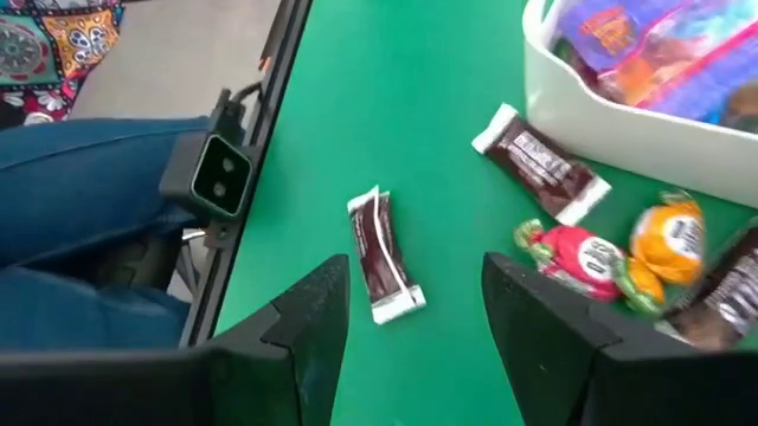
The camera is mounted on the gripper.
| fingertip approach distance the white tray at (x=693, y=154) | 7.7 cm |
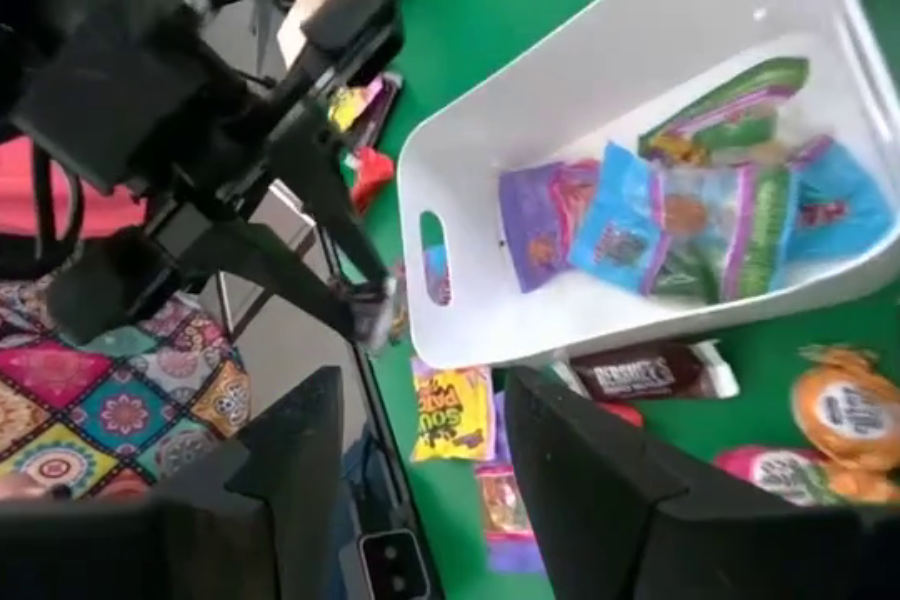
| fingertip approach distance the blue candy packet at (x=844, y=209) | 10.0 cm |
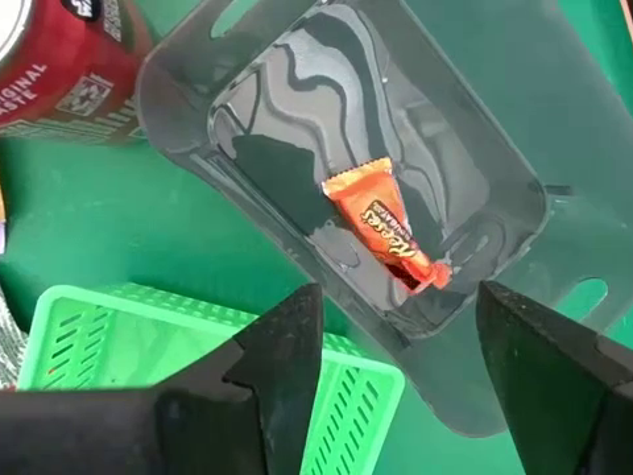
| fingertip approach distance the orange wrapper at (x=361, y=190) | 11.2 cm |
